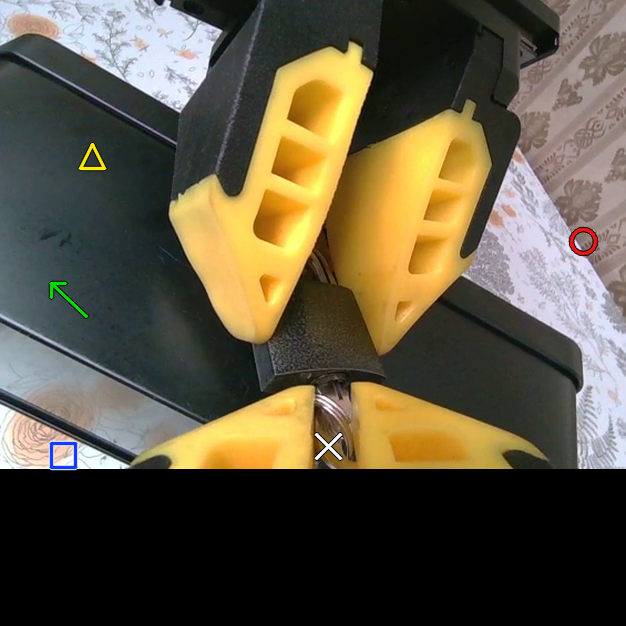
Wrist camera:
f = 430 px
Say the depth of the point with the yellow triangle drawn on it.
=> 13.0 cm
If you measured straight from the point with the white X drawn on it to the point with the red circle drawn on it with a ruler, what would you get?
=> 61.9 cm
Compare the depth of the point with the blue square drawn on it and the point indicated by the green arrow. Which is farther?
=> the point with the blue square drawn on it
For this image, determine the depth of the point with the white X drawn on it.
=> 8.7 cm
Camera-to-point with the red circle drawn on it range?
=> 58.1 cm
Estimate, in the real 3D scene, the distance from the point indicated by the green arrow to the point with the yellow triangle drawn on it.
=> 4.0 cm
